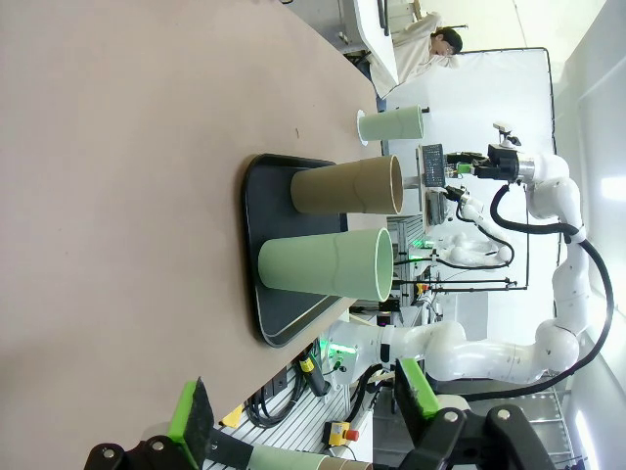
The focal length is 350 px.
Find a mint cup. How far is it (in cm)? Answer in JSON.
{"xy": [328, 262], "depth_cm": 40.2}
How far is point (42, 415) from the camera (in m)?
0.185
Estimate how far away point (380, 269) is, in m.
0.447
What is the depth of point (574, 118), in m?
2.653
